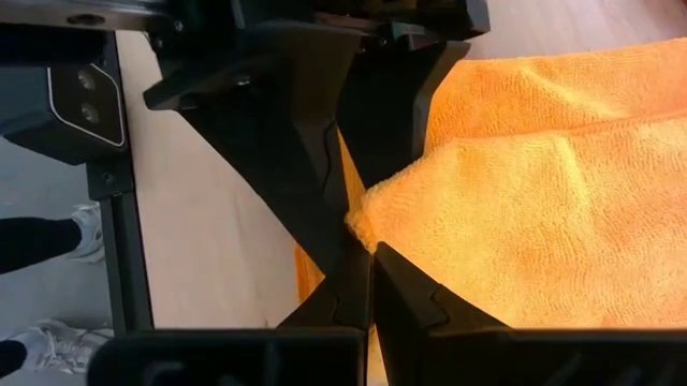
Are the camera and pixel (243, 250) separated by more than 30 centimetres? No
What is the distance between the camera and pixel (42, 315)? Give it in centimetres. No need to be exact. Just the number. 100
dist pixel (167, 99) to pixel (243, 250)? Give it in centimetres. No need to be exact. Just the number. 11
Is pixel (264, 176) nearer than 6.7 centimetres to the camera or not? No
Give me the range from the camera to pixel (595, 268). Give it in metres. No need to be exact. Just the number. 0.17
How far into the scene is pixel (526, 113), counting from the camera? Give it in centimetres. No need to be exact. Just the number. 19
